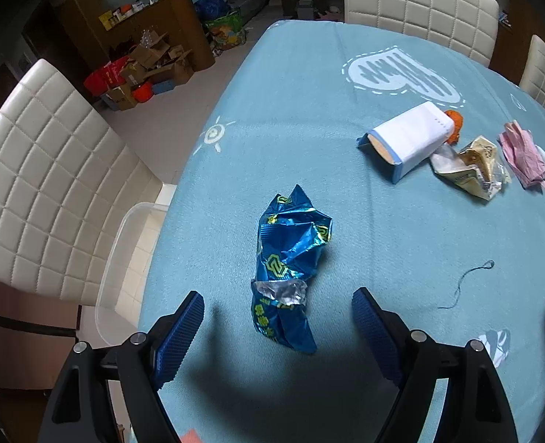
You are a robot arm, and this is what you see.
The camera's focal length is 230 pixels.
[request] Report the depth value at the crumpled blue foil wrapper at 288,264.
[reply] about 4 inches
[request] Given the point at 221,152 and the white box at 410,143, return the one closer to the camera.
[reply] the white box at 410,143
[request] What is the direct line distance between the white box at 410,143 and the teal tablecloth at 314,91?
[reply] about 5 inches
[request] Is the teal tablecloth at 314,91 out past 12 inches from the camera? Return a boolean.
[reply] false
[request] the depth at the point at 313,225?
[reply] about 4 inches
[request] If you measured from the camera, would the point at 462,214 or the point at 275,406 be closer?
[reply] the point at 275,406
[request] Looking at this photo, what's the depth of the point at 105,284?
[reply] about 13 inches
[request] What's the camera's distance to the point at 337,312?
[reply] about 5 inches
